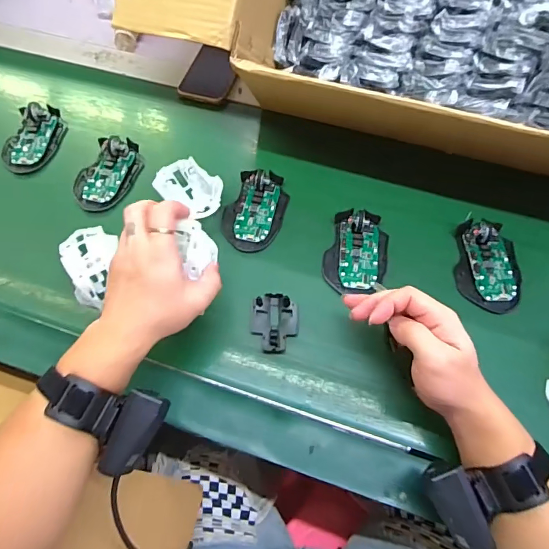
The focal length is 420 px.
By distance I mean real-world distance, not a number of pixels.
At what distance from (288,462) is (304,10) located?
21.54 inches

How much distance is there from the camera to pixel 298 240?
51.8cm

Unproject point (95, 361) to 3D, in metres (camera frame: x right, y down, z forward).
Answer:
(-0.151, 0.073, 0.349)

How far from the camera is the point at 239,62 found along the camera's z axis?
0.448 meters

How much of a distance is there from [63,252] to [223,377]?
23.8 centimetres

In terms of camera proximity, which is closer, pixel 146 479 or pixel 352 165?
pixel 146 479

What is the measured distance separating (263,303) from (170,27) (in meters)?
0.324

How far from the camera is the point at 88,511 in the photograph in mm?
374

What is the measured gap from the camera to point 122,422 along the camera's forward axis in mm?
347

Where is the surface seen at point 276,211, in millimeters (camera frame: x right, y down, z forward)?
(3, -82, 536)

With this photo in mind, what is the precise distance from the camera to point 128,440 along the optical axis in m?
0.345

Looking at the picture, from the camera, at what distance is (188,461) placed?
569 mm

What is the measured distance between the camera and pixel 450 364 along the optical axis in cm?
34.6

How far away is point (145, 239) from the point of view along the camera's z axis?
1.248 ft

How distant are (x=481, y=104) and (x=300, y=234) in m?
0.286

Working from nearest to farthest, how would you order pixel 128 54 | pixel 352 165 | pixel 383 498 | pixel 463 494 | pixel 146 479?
pixel 463 494 → pixel 383 498 → pixel 146 479 → pixel 352 165 → pixel 128 54

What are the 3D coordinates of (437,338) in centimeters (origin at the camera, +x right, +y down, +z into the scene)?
(14.2, 5.5, 36.0)

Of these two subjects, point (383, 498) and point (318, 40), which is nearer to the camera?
point (383, 498)

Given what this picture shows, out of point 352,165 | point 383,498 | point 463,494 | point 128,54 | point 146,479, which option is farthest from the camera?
point 128,54

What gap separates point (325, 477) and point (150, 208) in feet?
1.020

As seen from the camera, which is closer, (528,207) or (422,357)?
(422,357)

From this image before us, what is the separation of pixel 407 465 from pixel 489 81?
46.8 centimetres

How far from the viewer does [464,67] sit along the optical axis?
528 mm
